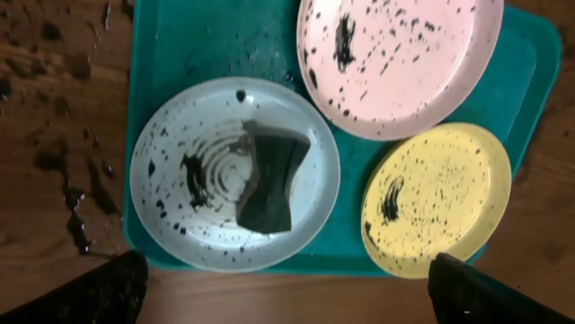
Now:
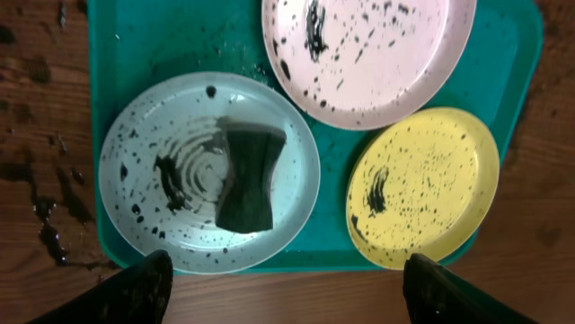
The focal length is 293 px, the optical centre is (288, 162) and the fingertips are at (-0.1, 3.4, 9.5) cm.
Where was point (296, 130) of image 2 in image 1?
[318, 137]
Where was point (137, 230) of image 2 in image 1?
[160, 225]
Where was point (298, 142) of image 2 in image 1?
[320, 148]
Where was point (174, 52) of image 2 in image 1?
[209, 56]
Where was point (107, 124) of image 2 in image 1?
[141, 122]
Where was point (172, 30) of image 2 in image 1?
[209, 34]
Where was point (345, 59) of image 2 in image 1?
[370, 72]
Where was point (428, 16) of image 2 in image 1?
[452, 34]
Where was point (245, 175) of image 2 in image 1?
[270, 178]
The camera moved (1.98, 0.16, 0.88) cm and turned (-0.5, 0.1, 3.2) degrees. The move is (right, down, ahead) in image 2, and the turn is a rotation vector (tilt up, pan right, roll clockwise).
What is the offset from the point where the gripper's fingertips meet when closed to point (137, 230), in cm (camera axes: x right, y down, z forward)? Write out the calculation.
Match in image 1: (160, 225)
Lens distortion: small
With the camera's turn undone = (160, 225) rotated by (0.5, -0.1, -3.2) degrees = (163, 229)
Parallax in x = 163 − 137 = 26 px
Pixels from centre = 163 − 288 = -125 px
Depth = (focal length × move right − pixels from centre × move ahead) ÷ parallax = (293 × 1.98 − (-125) × 0.88) ÷ 26 = (580.14 − (-110)) ÷ 26 = 690.14 ÷ 26 = 26.5 cm
Right of the camera ≈ -13.9 cm
Down from the camera ≈ 6.2 cm
Offset = (right, down, depth) − fingertips = (-13.9, 6.2, 26.5) − (-0.1, 3.4, 9.5) = (-13.8, 2.8, 17.0) cm
Would the fingertips close on that exact spot? no
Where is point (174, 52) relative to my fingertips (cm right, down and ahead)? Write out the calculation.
Match in image 1: (209, 56)
Lens distortion: small
With the camera's turn undone = (209, 56) rotated by (0.5, -0.1, -3.2) degrees = (202, 58)
Parallax in x = 202 − 174 = 28 px
Pixels from centre = 202 − 288 = -86 px
Depth = (focal length × move right − pixels from centre × move ahead) ÷ parallax = (293 × 1.98 − (-86) × 0.88) ÷ 28 = (580.14 − (-75.68)) ÷ 28 = 655.82 ÷ 28 = 23.4 cm
Right of the camera = (x − centre x) × depth ÷ focal length = (174 − 288) × 23.4 ÷ 293 = -9.1 cm
Down from the camera = (y − centre y) × depth ÷ focal length = (52 − 162) × 23.4 ÷ 293 = -8.8 cm
Offset = (right, down, depth) − fingertips = (-9.1, -8.8, 23.4) − (-0.1, 3.4, 9.5) = (-9.0, -12.2, 13.9) cm
Would the fingertips close on that exact spot? no
